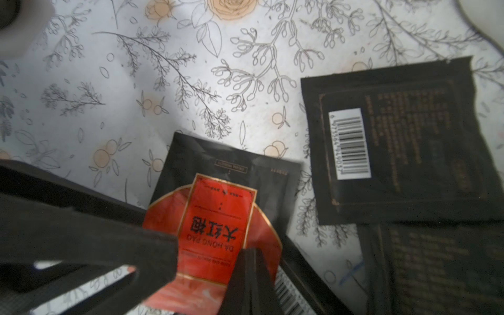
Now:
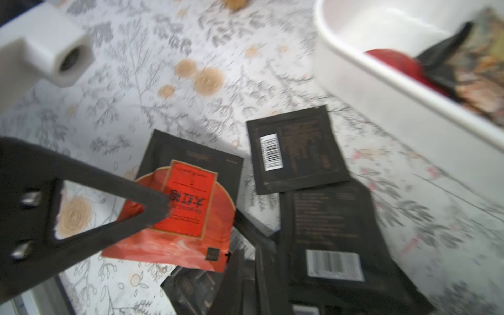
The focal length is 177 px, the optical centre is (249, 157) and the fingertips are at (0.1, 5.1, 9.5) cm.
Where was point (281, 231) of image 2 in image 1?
[367, 306]
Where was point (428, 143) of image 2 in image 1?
out of view
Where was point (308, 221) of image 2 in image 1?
[427, 298]
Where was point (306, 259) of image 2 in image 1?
out of view
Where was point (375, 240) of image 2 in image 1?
out of view
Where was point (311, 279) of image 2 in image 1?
out of view
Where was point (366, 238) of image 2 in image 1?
out of view
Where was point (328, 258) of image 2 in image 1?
out of view
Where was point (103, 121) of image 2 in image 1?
[58, 57]
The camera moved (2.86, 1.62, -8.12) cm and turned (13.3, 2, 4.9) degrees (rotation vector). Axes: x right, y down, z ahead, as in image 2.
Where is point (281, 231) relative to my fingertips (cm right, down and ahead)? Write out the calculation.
In image 1: (367, 306)
Lens distortion: small
Without the rotation = (367, 306) rotated by (-13.3, -2, -4.9) degrees = (405, 374)
Disparity in y = 374 - 231 = 143 px
Pixels from centre = 374 - 157 = 217 px
Depth = (focal length · move down - pixels from centre · move ahead) / disparity = (177 · 1.62 - 217 · (-8.12)) / 143 = (286.74 - (-1762.04)) / 143 = 2048.78 / 143 = 14.3 cm
Right of the camera ≈ 2.6 cm
Down from the camera ≈ 5.6 cm
Offset = (right, down, depth) - fingertips = (2.6, 5.6, 14.3) - (0.1, 5.1, 9.5) = (2.5, 0.5, 4.8) cm
Between the fingers? no
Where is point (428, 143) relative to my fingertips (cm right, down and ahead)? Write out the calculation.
In image 1: out of view, so can't triangulate
Depth ≈ 14.1 cm
Right of the camera = (x - centre x) · depth / focal length = (428 - 249) · 14.1 / 177 = 14.3 cm
Down from the camera = (y - centre y) · depth / focal length = (143 - 157) · 14.1 / 177 = -1.1 cm
Offset = (right, down, depth) - fingertips = (14.3, -1.1, 14.1) - (0.1, 5.1, 9.5) = (14.2, -6.2, 4.6) cm
Between the fingers? no
